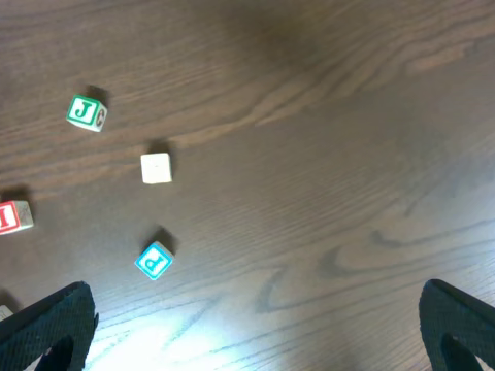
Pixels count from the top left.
how far till the fingertips are even with the block located at x=8, y=215
(Unit: mm) Answer in JSON.
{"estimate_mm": 231}
how far till the fingertips are even with the cube located at x=155, y=261
(Unit: mm) Answer in JSON.
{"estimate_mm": 227}
Relative to the hand, does the cube located at x=155, y=261 fall on the left or right? Answer in JSON.
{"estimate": "left"}
